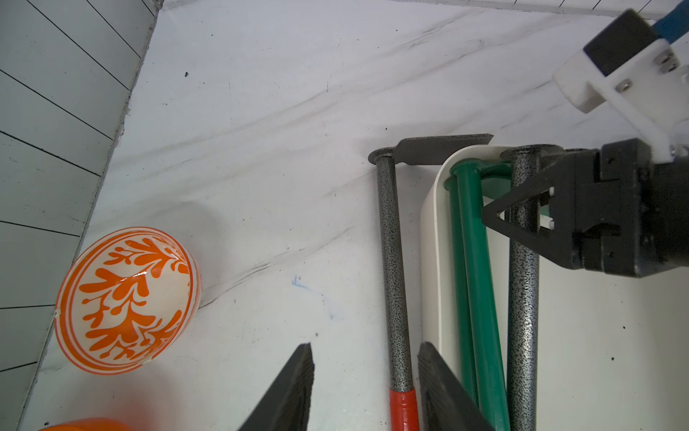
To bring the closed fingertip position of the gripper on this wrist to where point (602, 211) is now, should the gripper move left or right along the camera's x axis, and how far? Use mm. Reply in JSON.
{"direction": "right", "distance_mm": 134}

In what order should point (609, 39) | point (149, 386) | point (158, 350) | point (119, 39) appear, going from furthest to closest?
point (119, 39), point (149, 386), point (158, 350), point (609, 39)

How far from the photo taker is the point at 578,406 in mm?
242

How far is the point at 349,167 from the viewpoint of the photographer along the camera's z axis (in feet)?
0.992

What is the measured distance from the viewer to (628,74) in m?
0.144

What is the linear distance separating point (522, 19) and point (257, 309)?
0.531 m

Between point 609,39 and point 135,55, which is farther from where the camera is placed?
point 135,55

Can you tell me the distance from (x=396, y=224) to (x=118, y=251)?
27.1 centimetres

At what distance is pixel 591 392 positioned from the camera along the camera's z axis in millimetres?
246

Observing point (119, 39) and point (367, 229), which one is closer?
point (367, 229)

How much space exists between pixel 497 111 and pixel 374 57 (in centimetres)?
18.3

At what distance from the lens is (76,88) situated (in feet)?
0.982

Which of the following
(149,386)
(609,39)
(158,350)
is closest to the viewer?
(609,39)

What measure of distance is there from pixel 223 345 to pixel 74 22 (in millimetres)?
407

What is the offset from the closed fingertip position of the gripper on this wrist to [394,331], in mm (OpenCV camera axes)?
(40, 56, 144)

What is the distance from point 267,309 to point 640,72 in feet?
1.094

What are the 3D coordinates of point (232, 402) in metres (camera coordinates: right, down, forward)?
(-0.120, 0.172, 0.238)

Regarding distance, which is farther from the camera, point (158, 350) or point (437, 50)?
point (437, 50)

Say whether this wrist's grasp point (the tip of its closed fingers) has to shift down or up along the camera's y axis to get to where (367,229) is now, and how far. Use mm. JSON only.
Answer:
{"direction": "up", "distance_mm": 36}

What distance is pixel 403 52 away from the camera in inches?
13.65

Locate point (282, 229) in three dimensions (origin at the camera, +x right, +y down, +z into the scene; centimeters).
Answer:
(-8.2, 1.5, 28.1)

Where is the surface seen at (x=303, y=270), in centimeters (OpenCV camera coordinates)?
(-5.6, 5.7, 27.1)

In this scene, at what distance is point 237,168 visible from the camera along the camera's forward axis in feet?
0.977

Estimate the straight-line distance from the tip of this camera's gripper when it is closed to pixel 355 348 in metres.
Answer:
0.177

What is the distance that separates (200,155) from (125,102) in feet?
0.509

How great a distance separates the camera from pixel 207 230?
0.912ft

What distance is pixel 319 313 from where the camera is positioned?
260 millimetres
